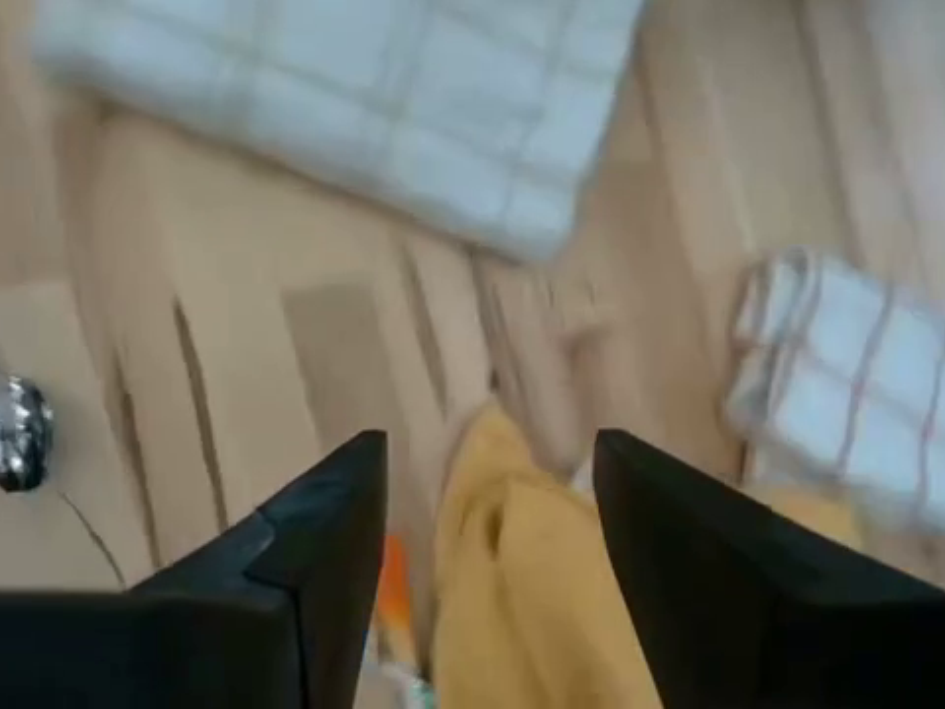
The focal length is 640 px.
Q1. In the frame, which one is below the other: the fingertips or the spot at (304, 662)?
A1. The spot at (304, 662) appears below the fingertips in the frame.

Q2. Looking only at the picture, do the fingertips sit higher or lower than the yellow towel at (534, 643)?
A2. In the picture, the fingertips appear higher than the yellow towel at (534, 643).

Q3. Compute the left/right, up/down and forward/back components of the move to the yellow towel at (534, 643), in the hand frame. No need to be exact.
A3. About 3 centimeters right, 17 centimeters down and 13 centimeters forward.

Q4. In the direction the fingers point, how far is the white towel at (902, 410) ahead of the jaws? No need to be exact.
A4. Around 23 centimeters forward.

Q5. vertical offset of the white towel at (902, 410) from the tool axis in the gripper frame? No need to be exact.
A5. The up/down offset of the white towel at (902, 410) from the tool axis, in the end effector's frame, is 10 centimeters down.

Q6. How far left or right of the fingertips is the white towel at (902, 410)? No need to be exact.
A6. Probably 26 centimeters right.

